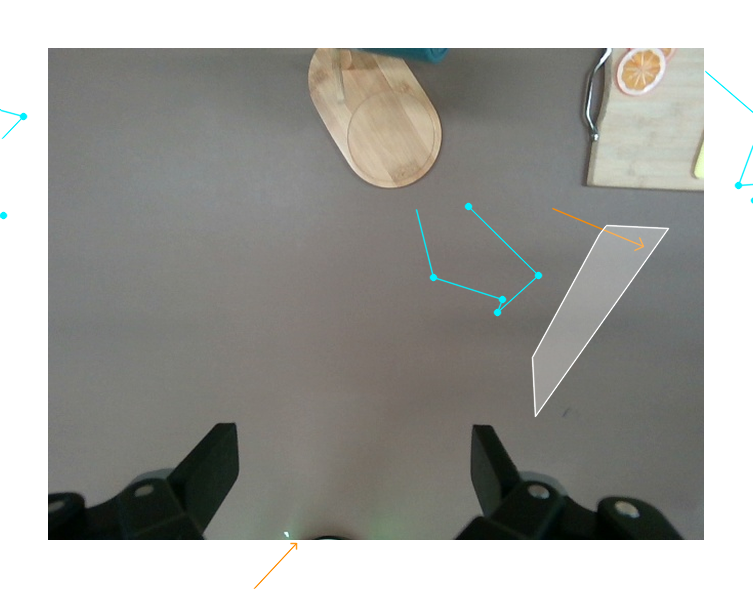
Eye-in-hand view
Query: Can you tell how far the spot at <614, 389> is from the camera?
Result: Approximately 62.7 cm.
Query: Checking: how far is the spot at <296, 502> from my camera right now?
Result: Approximately 68.6 cm.
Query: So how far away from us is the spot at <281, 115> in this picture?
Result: Approximately 55.5 cm.
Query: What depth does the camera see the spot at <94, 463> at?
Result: Approximately 67.9 cm.
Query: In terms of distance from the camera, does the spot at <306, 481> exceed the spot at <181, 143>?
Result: Yes.
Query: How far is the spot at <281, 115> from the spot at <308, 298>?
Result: Approximately 26.5 cm.
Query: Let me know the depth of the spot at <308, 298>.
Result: Approximately 60.9 cm.
